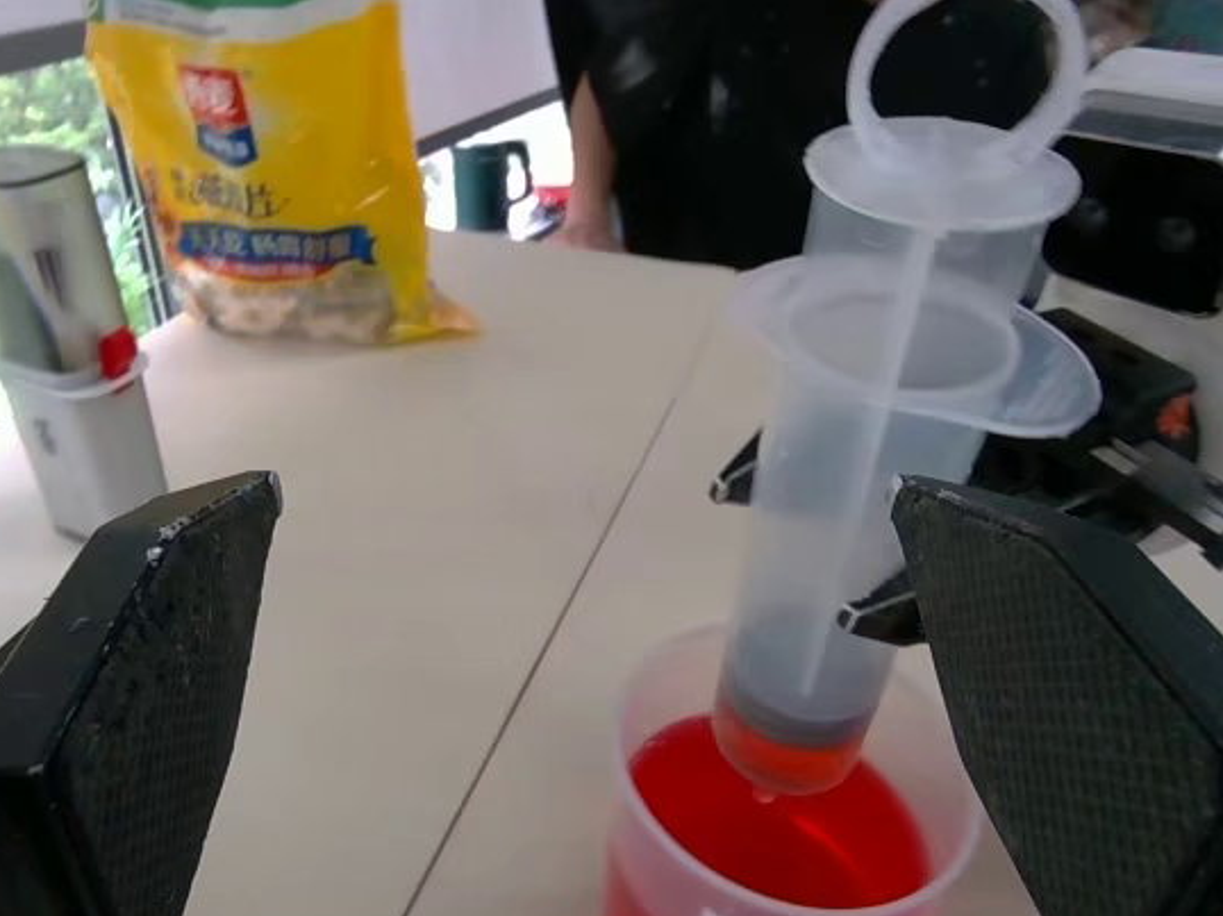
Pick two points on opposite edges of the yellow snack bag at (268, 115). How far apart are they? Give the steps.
Physical span ~ 18.6 cm
Edge pixels: (128, 146), (404, 86)
Apparent span = sqrt((404 - 128)**2 + (146 - 86)**2) = 282 px
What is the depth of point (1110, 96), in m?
0.184
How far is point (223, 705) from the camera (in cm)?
8.1
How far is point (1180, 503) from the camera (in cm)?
17.5
